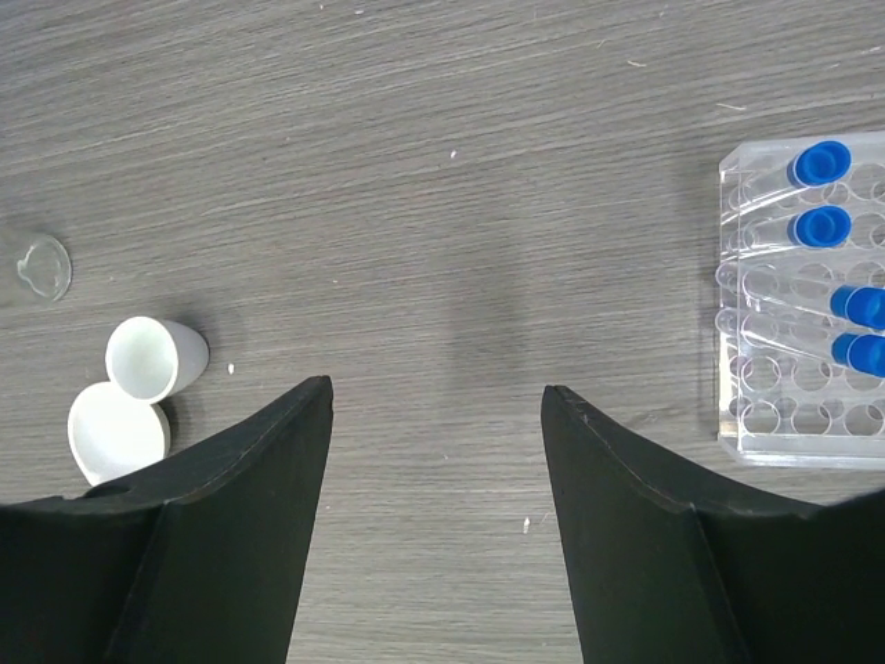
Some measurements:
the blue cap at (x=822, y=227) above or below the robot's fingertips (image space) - above
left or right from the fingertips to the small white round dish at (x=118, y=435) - left
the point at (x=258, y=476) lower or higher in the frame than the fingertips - lower
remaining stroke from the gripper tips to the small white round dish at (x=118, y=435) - 7.2 cm
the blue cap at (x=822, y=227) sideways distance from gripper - right by 12.3 cm
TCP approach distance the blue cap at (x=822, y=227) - 5.3 cm
